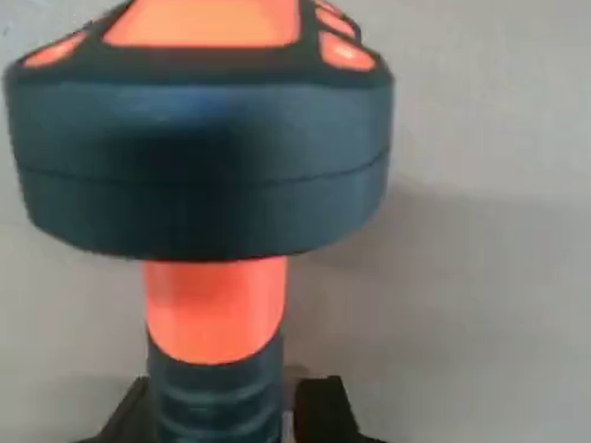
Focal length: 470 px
- In this picture, how far from the camera is the point at (40, 286)?
- Estimated at 15.9cm.
- Please tell me the depth of the point at (387, 195) as seen from the camera.
- That's 16.0cm.
- Give me the range from the camera to the point at (586, 210).
- It's 16.5cm away.
- Depth reading at the point at (517, 388)?
- It's 17.6cm away.
- Tell me the distance from the viewpoint to the point at (504, 79).
- Depth: 15.6cm.
- please estimate depth for the point at (86, 14)
- 14.5cm from the camera.
- What's the camera's distance to the point at (474, 198)?
- The camera is 16.2cm from the point at (474, 198).
